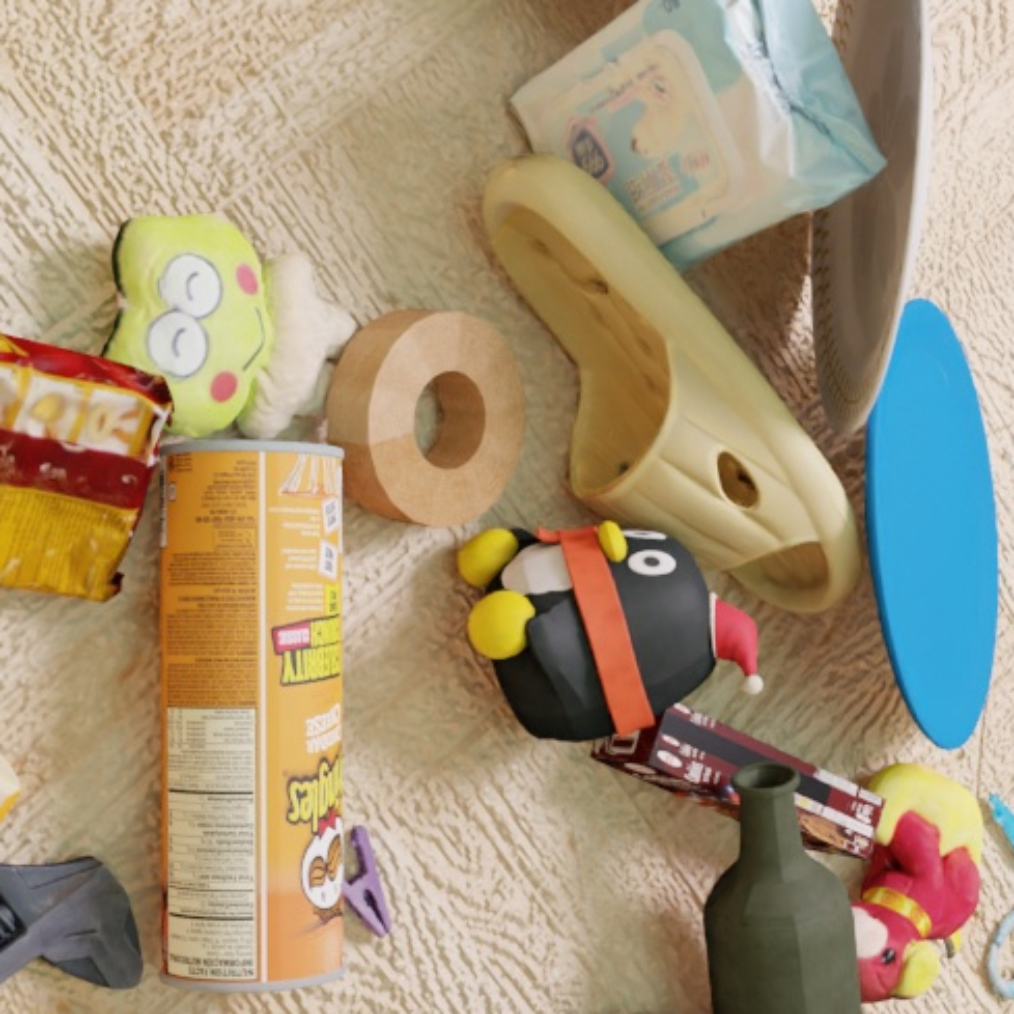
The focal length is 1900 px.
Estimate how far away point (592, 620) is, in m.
0.799
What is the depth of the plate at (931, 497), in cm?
95.2
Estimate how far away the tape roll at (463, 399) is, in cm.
83.1
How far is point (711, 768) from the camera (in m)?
0.910
